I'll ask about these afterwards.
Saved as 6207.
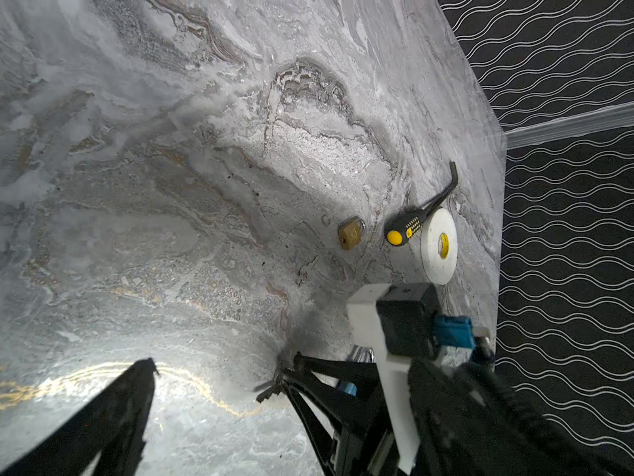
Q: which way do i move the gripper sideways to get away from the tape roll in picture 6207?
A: Left
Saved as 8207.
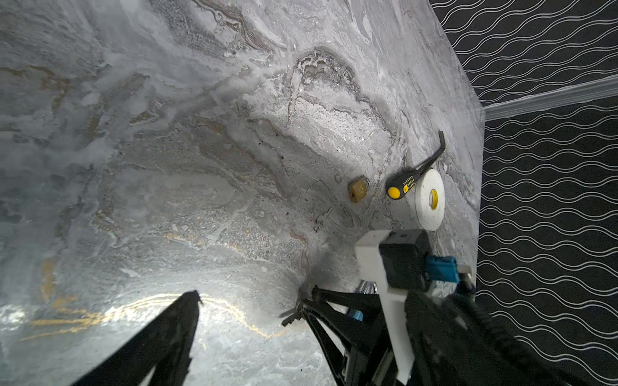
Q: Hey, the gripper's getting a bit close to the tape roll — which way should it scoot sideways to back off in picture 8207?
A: Left
